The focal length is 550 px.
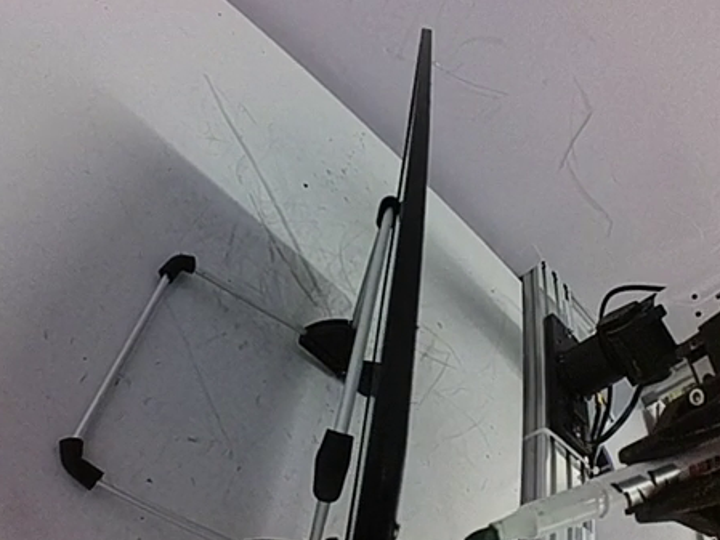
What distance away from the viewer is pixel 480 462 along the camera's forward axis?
16.95 inches

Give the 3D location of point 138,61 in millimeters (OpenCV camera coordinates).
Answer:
(-188, -178, 417)

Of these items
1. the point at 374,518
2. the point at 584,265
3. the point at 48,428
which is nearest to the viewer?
the point at 374,518

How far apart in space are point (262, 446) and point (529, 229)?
52.6 cm

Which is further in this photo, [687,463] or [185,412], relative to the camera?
[185,412]

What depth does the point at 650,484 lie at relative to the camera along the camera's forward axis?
0.113 meters

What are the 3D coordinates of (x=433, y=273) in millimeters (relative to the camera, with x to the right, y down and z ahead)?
(76, 3, 560)

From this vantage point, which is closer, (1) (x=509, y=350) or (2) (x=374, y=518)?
(2) (x=374, y=518)

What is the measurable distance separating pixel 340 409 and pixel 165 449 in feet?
0.309

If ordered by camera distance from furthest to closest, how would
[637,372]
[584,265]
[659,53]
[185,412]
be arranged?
[584,265] > [659,53] > [637,372] > [185,412]

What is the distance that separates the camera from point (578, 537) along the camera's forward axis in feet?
1.450

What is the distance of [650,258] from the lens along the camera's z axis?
2.288ft

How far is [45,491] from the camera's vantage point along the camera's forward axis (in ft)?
0.658

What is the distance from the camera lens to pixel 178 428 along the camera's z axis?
0.879 ft

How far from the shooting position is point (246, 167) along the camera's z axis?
439 millimetres

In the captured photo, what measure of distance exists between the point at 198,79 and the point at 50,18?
0.481 ft

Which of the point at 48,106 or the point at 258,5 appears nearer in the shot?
the point at 48,106

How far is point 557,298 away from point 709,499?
0.630 meters

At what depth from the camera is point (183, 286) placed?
1.065 ft

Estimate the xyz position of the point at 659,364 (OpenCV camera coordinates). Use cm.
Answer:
(31.1, 9.6, 50.2)

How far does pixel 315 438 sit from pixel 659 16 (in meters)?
0.589

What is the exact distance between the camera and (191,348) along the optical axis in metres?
0.303

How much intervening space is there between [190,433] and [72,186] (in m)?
0.167
